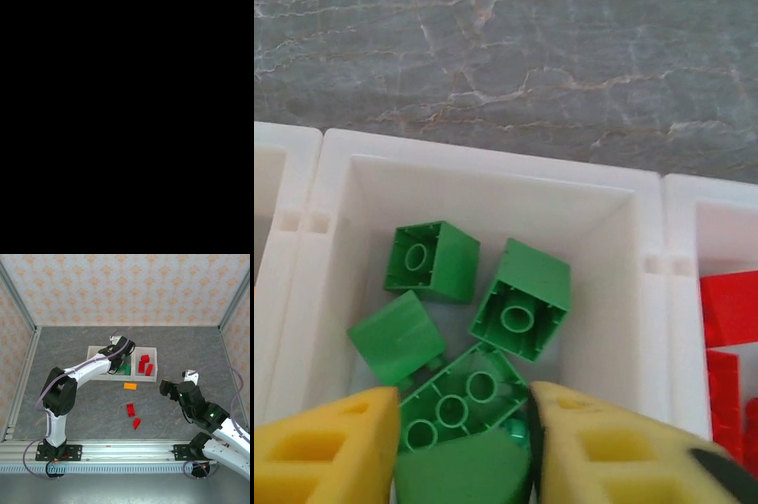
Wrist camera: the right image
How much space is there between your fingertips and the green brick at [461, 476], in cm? My estimate: 1.5cm.
